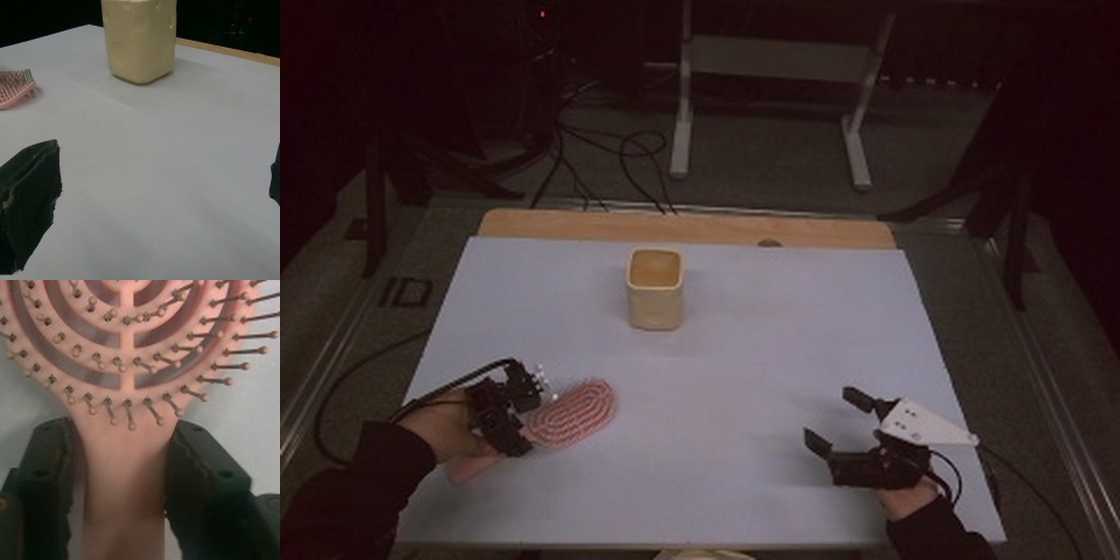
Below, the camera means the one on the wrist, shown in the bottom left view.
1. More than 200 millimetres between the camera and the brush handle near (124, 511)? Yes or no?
no
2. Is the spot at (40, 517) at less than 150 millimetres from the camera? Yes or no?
yes
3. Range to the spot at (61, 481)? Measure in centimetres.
Roughly 7.4 centimetres.
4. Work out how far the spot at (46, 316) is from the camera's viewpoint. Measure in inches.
The depth is 3.0 inches.
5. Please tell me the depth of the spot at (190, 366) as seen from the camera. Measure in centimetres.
8.5 centimetres.
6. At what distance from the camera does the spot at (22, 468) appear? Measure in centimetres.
Roughly 7.1 centimetres.
